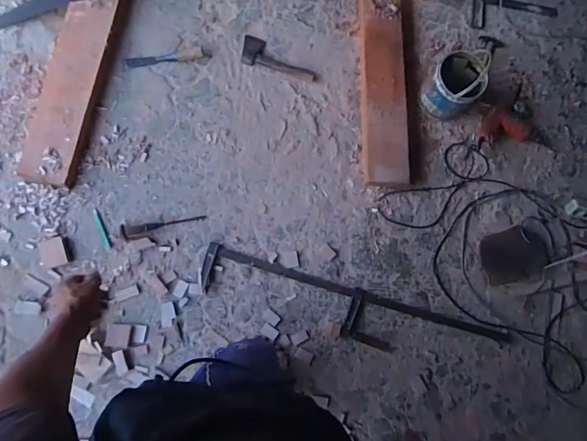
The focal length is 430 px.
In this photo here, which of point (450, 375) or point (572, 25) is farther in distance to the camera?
point (572, 25)

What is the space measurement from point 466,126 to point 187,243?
1.115m

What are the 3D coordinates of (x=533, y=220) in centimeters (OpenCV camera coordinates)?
(90.5, -0.1, 160.0)

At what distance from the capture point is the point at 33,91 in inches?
56.23

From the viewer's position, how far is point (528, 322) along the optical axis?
1.555 metres

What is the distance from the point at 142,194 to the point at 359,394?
3.287 ft

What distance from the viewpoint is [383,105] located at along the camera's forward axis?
1.529 meters

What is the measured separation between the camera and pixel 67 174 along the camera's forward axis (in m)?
1.365

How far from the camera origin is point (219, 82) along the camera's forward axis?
154.1 cm

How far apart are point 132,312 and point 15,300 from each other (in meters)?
0.367

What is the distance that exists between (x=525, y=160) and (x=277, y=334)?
44.71 inches

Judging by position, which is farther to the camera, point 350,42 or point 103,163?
point 350,42

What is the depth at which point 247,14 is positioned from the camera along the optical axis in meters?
1.600

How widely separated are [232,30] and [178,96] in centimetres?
32.7

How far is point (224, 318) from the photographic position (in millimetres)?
1418

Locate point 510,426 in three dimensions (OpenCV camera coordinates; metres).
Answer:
(0.752, 0.715, 1.478)

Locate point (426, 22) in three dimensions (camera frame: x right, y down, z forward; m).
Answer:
(0.531, -0.793, 1.703)

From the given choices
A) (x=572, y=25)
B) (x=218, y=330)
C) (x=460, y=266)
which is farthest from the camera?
(x=572, y=25)

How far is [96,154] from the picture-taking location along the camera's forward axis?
1438 millimetres

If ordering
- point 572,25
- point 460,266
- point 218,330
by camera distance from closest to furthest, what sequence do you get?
point 218,330
point 460,266
point 572,25

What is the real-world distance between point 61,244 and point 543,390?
5.666 ft

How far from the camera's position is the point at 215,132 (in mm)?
1514

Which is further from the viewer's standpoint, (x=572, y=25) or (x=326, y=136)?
(x=572, y=25)
